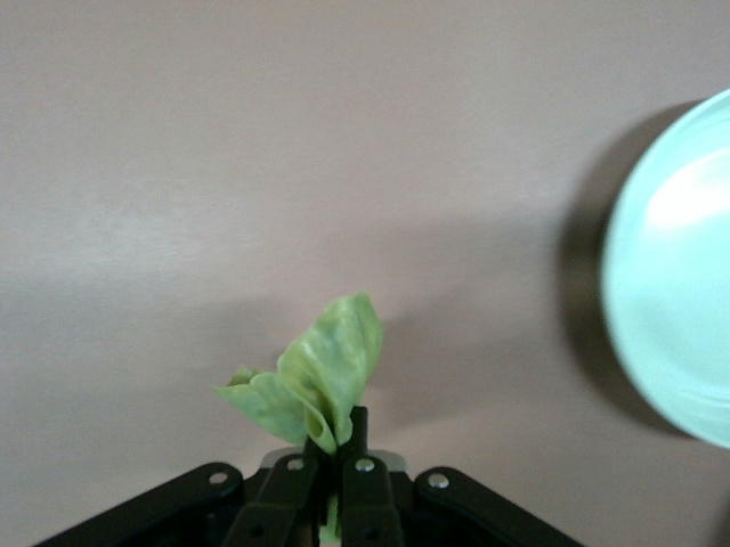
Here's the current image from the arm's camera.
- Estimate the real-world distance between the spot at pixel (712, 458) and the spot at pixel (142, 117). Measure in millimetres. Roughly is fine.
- Around 368 mm, point to point.
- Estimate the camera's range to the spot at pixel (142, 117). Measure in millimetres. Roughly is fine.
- Close to 225 mm.
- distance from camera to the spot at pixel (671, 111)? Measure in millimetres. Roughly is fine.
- That's 237 mm.
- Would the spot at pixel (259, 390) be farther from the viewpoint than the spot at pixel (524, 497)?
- no
